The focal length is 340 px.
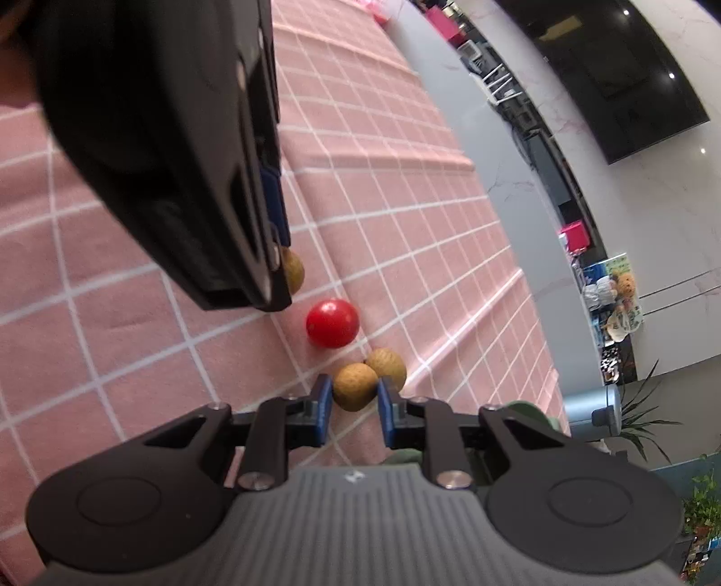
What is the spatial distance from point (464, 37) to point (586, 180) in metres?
1.05

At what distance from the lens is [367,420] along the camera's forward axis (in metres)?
0.19

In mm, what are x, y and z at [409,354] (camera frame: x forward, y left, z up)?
(234, -37, -36)

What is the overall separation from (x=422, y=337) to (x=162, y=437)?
0.671ft

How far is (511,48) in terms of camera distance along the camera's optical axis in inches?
51.31

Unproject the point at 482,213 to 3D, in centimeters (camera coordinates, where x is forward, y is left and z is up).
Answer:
(41.5, -16.7, 11.9)

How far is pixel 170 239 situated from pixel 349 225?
0.18 m

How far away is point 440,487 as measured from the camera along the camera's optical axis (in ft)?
0.17

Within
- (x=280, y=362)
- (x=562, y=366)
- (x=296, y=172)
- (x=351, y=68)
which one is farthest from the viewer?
(x=562, y=366)

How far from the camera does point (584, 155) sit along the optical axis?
1308 millimetres

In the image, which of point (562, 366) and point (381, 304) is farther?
point (562, 366)

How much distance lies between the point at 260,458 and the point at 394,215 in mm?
238

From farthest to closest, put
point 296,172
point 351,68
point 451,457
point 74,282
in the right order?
point 351,68
point 296,172
point 74,282
point 451,457

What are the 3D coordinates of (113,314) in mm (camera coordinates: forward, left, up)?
(117, 104, -5)

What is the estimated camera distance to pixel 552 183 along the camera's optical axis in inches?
60.17

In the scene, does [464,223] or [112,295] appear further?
[464,223]

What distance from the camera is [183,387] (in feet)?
0.43

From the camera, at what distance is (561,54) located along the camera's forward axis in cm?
109.3

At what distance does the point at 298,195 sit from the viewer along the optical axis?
0.21 metres

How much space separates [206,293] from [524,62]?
6.612ft

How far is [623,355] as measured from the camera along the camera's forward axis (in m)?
1.46

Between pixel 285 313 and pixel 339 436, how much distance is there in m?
0.07

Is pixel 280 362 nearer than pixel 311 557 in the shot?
No
